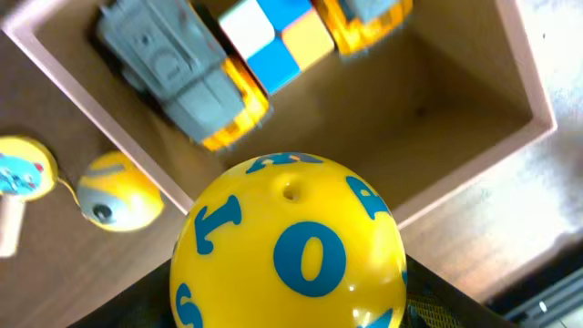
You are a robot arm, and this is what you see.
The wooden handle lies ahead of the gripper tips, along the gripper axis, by 124 millimetres.
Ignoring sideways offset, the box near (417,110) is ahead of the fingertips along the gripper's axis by 173 millimetres.
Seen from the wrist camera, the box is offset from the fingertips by 106 millimetres right.
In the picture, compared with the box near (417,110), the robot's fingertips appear lower.
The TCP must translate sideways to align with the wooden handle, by 219 millimetres left.
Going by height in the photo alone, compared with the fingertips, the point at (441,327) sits lower.
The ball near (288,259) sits 63 millimetres from the camera.
